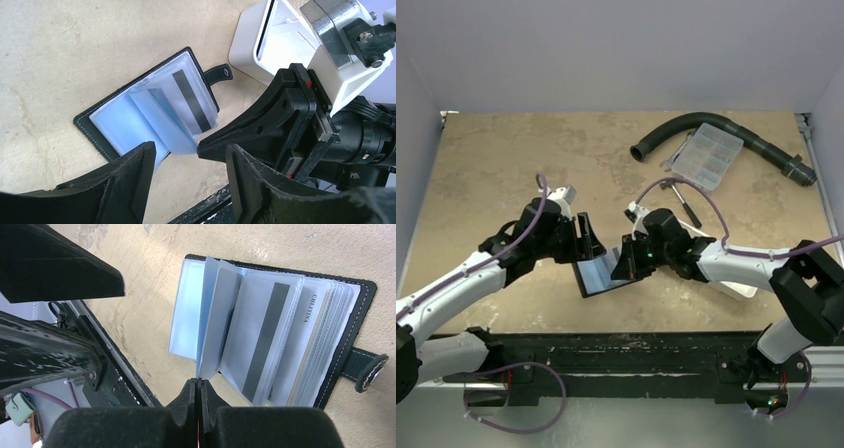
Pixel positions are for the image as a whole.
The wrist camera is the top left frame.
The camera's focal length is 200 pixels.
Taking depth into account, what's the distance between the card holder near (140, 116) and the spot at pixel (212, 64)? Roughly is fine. About 13 cm
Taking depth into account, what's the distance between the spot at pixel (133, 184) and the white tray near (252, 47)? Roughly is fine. About 21 cm
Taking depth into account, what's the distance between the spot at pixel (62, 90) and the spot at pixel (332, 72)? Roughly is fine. About 23 cm
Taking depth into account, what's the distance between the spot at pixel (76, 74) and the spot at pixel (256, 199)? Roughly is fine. About 20 cm
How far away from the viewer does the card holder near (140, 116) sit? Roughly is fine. About 23 cm
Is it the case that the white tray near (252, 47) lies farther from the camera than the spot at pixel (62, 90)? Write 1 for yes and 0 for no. 1
